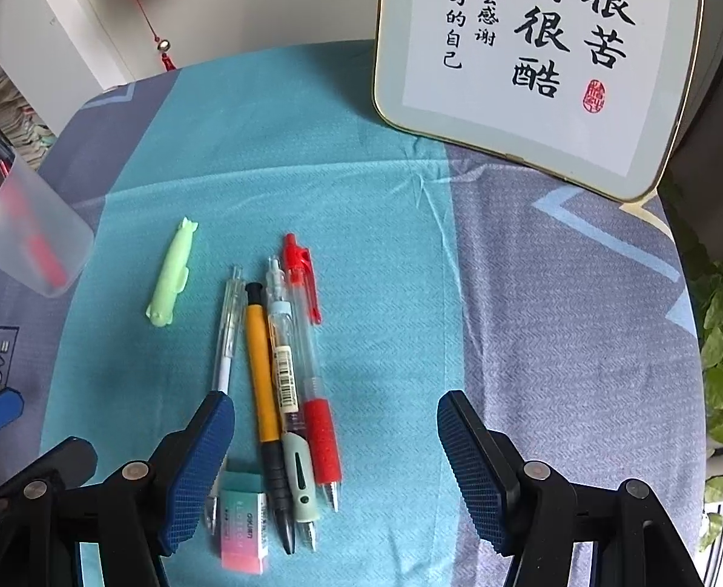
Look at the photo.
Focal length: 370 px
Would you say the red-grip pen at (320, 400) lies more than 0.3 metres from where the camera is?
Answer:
No
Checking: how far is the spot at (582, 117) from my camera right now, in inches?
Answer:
6.9 inches
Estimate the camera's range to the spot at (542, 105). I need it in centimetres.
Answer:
18.2 centimetres
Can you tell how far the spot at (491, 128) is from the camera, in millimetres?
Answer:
205 millimetres
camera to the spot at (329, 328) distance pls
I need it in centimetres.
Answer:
18.1 centimetres
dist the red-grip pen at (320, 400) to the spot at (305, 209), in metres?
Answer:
0.111 metres
